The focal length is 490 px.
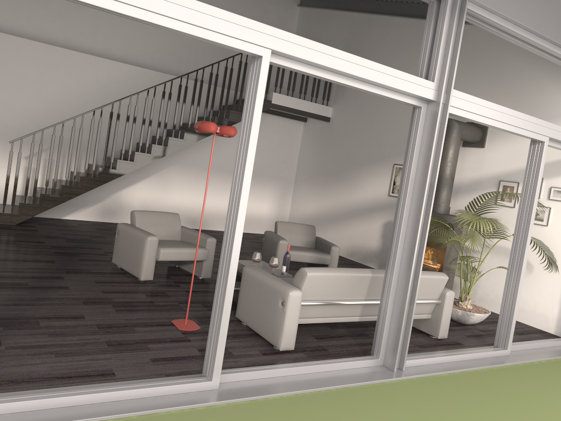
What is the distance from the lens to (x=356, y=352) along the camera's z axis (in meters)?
4.29

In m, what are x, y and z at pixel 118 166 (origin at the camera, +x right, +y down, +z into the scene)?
(-2.76, -0.43, 8.24)

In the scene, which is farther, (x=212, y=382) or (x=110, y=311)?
(x=110, y=311)

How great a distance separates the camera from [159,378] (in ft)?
10.4

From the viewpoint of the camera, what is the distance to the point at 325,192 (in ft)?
33.9

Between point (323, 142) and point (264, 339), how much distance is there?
682 centimetres

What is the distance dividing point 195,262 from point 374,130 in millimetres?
5880

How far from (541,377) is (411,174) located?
229 centimetres

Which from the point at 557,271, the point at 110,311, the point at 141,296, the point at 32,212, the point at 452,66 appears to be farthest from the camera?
the point at 32,212

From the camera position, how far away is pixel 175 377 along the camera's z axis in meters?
3.21

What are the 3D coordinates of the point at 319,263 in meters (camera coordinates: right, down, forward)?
(0.55, 1.01, 6.87)

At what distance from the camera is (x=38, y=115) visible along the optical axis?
8.41 m

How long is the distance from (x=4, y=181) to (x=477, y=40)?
8078 mm

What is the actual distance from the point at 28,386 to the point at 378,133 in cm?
747

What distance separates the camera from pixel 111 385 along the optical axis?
2.97 meters

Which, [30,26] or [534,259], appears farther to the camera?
[30,26]

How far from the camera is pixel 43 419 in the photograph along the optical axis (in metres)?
2.50

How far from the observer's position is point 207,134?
9024mm

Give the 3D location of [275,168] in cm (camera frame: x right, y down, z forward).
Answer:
(-11, -54, 1105)

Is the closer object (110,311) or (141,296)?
(110,311)

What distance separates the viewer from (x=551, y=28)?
176 inches

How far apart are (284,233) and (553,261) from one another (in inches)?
142

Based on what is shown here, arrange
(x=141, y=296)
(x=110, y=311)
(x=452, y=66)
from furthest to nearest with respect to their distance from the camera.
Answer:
(x=141, y=296) → (x=110, y=311) → (x=452, y=66)
